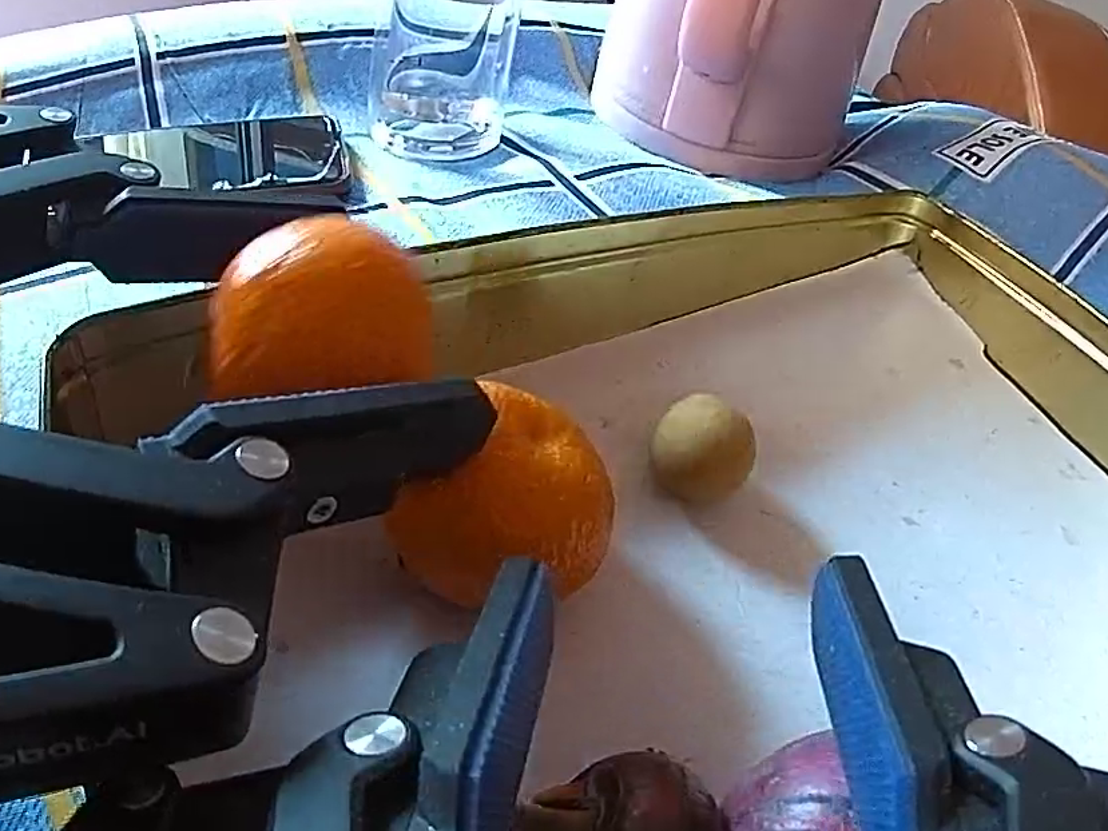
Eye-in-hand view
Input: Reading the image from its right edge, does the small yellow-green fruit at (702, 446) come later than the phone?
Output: No.
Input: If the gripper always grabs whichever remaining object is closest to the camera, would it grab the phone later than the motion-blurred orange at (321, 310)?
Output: Yes.
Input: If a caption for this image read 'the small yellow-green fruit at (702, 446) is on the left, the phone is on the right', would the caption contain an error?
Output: Yes.
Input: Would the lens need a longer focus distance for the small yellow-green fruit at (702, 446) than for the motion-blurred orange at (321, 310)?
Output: Yes.
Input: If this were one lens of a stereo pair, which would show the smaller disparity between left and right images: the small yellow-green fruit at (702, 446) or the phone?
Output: The phone.
